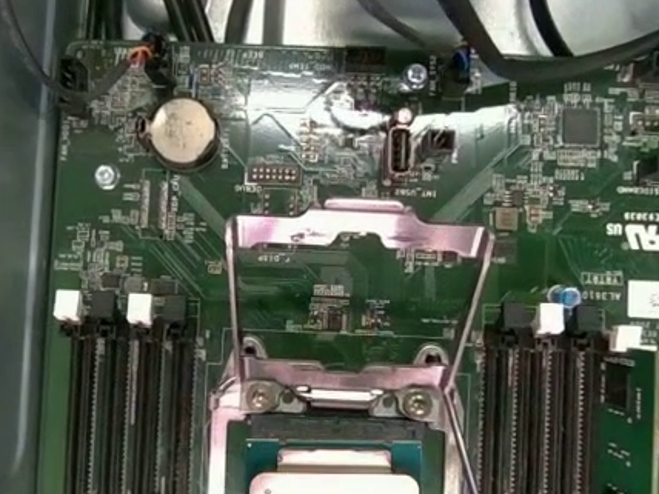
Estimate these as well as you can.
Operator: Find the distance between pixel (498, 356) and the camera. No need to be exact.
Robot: 7 inches
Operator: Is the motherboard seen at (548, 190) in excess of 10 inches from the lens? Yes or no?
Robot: no
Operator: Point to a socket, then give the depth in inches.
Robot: (341, 403), 7 inches
